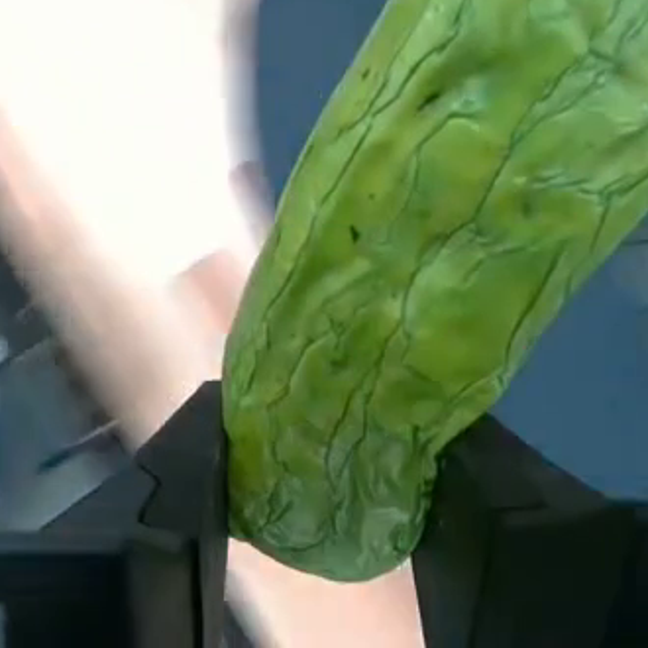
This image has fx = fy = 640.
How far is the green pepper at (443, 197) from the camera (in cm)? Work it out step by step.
Physical span ≈ 3.5 cm
Opposite edges: (317, 124), (583, 280)
Apparent span = √((583 − 317)² + (280 − 124)²) = 308 px
Depth = focal length × physical span ÷ apparent span = 640 × 3.5 ÷ 308 = 7.3 cm
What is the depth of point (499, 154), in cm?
6.4
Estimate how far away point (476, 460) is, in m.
0.073
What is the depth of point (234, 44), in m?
0.298
